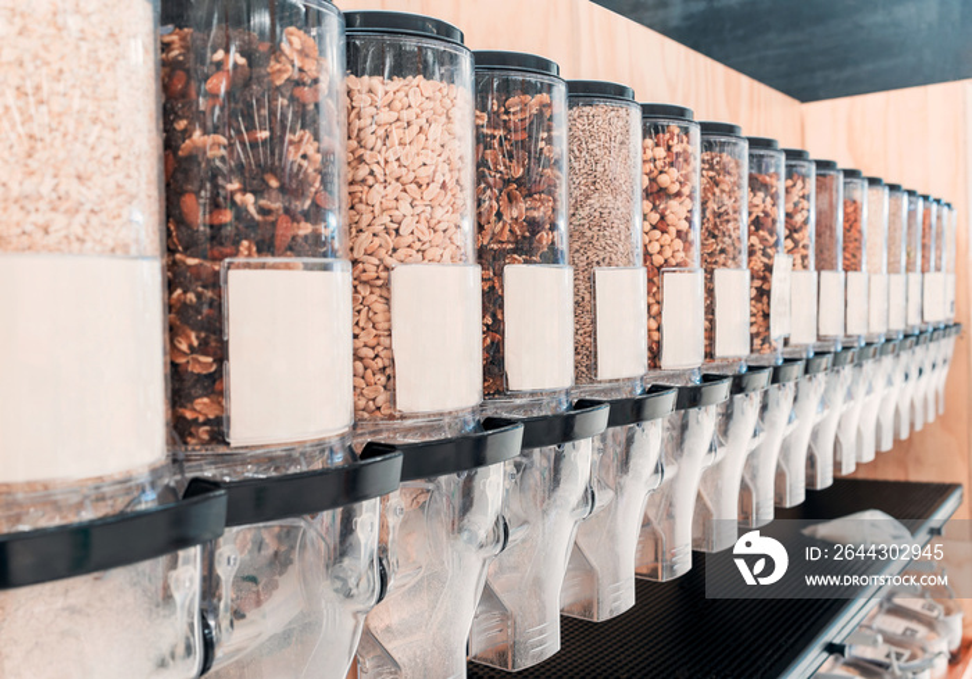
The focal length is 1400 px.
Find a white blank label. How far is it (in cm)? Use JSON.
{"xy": [288, 354], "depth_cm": 124.1}
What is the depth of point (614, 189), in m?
1.817
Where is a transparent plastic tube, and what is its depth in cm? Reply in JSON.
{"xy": [617, 508], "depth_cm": 181.0}
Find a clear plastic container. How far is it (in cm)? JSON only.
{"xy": [411, 224], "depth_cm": 142.1}
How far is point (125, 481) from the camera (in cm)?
113.7
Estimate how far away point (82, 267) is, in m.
1.103
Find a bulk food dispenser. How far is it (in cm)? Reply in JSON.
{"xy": [529, 343], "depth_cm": 159.0}
